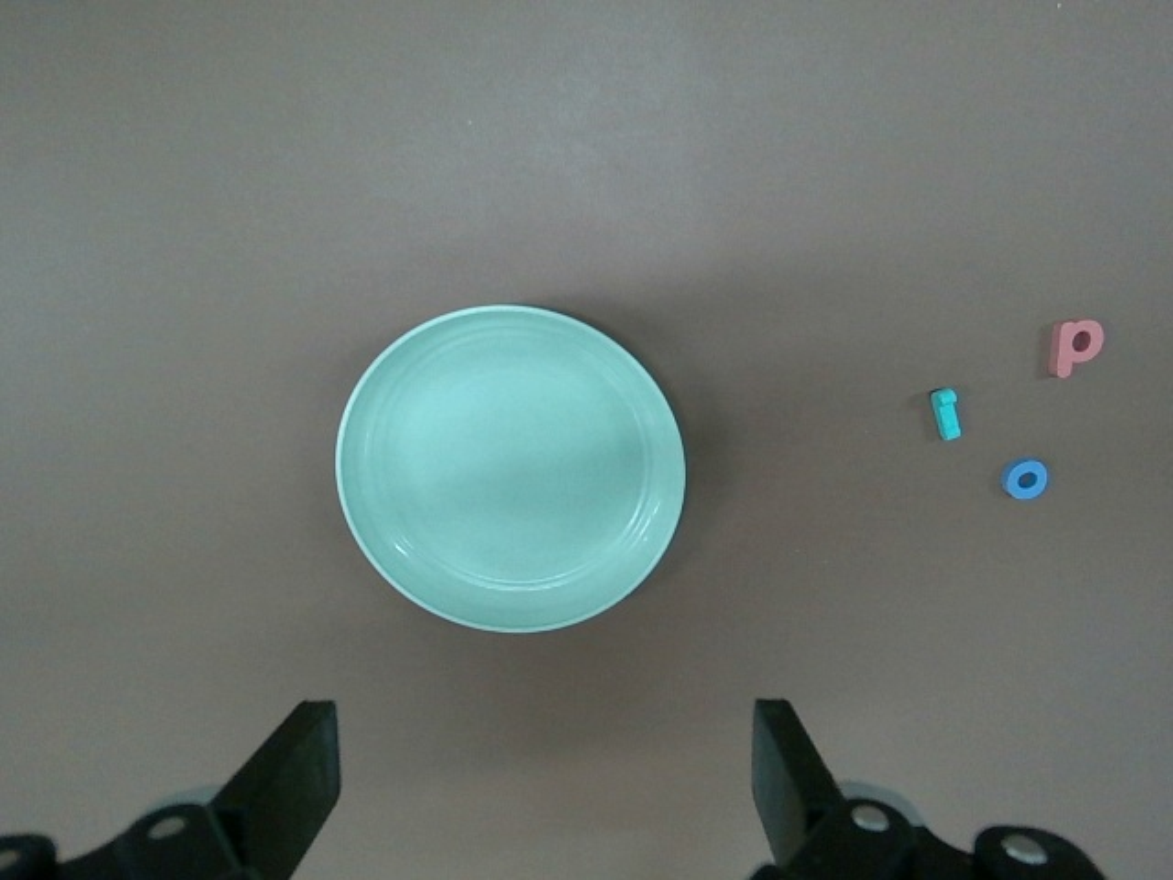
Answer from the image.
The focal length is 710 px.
Question: Please work out how wide the green plate is. Tell me briefly.
Answer: Probably around 199 mm.

Question: i need the depth for the green plate
Tell me briefly.
Answer: It's about 423 mm away.

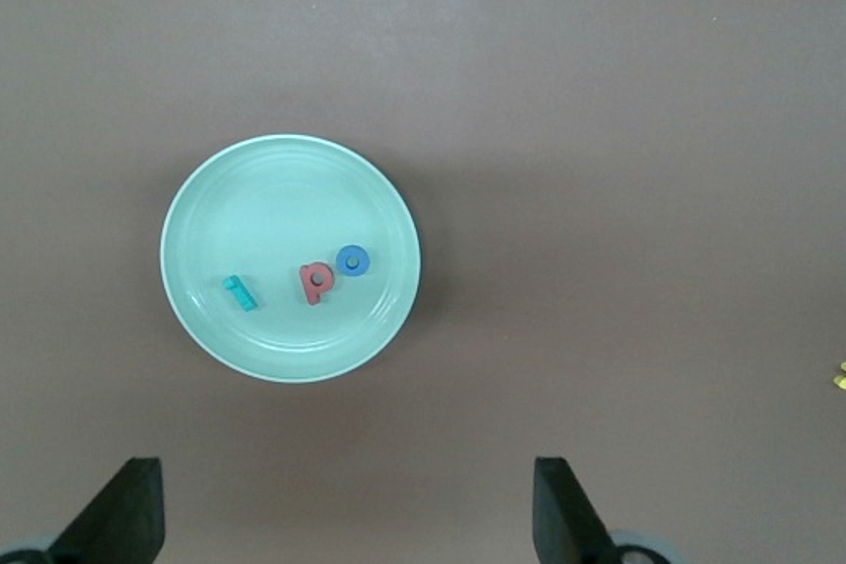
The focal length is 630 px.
Question: i need the depth for the green plate
Tell me briefly.
Answer: It's about 493 mm away.

